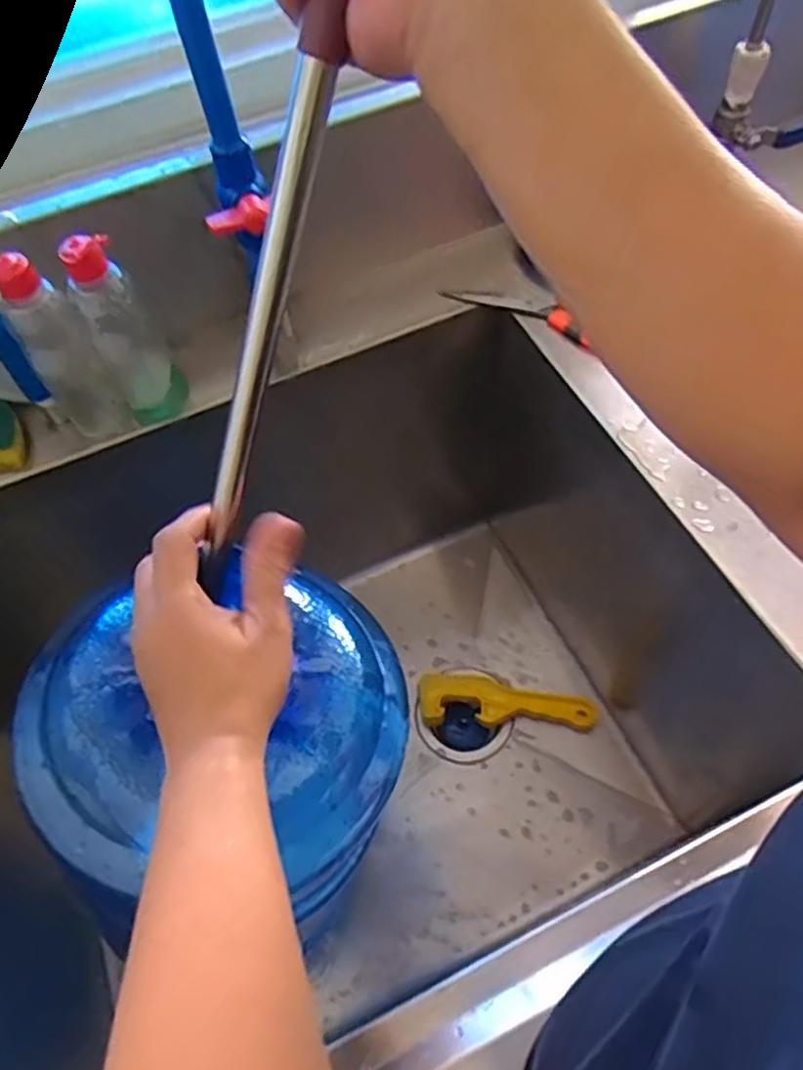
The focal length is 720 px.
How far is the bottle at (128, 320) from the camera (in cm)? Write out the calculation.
Opposite edges: (72, 235), (171, 419)
Real span ≈ 16.2 cm
Apparent span = √((171 - 72)² + (419 - 235)²) = 209 px
Depth = focal length × real span / apparent span = 720 × 16.2 / 209 = 55.8 cm
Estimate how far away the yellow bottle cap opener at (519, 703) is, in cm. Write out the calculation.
Opposite edges: (417, 700), (595, 703)
Real span ≈ 20.9 cm
Apparent span = √((595 - 417)² + (703 - 700)²) = 178 px
Depth = focal length × real span / apparent span = 720 × 20.9 / 178 = 84.5 cm
